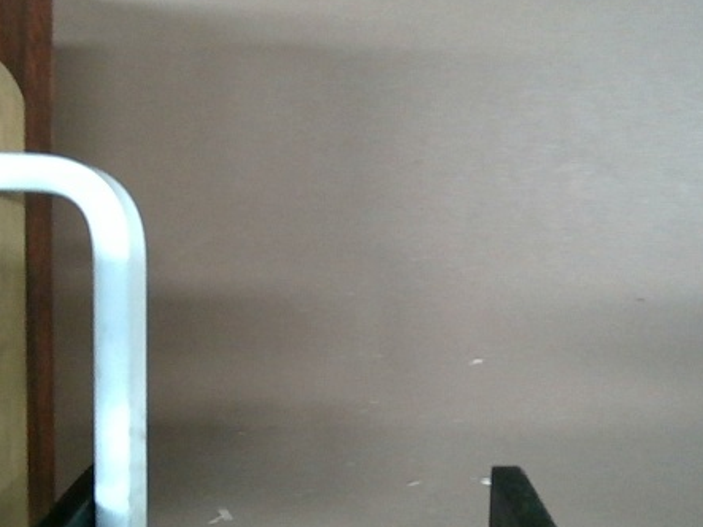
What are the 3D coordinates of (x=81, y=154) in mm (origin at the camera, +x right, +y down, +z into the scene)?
(-122, -49, 275)

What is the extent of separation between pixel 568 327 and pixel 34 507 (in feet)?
0.703

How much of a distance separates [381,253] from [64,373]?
156 mm

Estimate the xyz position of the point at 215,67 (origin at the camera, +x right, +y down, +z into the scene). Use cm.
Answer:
(-6.0, -8.7, 27.1)

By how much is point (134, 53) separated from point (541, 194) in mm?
191

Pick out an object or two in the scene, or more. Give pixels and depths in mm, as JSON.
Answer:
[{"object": "handle bar", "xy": [122, 353], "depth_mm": 125}]

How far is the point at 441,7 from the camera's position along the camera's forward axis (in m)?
0.266

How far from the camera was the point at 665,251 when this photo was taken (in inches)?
10.52

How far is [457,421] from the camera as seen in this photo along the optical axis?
0.275 m

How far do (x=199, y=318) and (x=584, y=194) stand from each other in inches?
7.05

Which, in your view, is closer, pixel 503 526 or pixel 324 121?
pixel 503 526

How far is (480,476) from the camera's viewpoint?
275 mm

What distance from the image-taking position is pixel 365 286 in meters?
0.273

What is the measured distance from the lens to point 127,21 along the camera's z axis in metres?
0.271

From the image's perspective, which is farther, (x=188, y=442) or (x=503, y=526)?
(x=188, y=442)

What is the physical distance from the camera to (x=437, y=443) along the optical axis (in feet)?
0.904

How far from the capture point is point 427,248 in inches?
10.69
